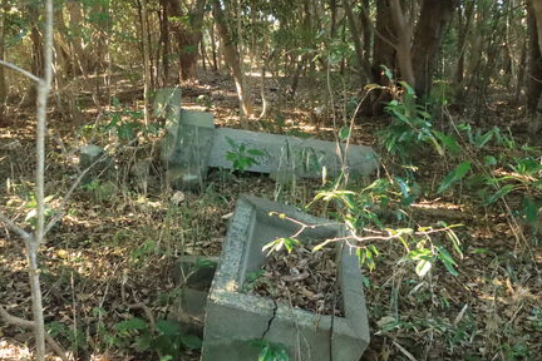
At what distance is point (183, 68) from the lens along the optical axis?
9.75m

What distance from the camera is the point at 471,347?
2.70m

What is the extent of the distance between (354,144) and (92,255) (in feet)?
9.85

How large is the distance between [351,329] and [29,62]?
8.48 metres

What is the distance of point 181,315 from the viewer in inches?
109

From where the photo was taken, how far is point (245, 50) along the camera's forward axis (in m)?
7.52

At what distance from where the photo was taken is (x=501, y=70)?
10229mm

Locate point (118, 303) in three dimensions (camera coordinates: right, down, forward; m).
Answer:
(-0.93, 0.75, 3.07)

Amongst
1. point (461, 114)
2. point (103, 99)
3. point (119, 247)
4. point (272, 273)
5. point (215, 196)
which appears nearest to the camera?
point (272, 273)

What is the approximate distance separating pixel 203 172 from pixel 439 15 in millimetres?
3492

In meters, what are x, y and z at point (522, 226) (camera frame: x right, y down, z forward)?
(1.97, 0.36, 4.02)

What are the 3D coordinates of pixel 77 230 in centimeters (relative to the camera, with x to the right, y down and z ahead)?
(-157, 40, 406)

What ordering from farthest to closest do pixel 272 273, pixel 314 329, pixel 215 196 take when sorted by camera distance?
pixel 215 196 > pixel 272 273 > pixel 314 329

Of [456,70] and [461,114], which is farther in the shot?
[456,70]

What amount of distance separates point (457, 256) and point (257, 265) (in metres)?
1.73

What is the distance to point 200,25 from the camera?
24.7 ft

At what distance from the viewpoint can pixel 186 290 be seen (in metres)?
2.83

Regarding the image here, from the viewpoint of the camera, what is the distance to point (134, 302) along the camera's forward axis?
3076mm

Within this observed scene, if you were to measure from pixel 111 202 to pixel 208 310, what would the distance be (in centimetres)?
258

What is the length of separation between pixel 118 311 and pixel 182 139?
2.28 m

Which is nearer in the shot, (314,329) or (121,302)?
(314,329)

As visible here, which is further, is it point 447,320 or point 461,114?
point 461,114

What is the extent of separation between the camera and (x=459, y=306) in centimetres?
311
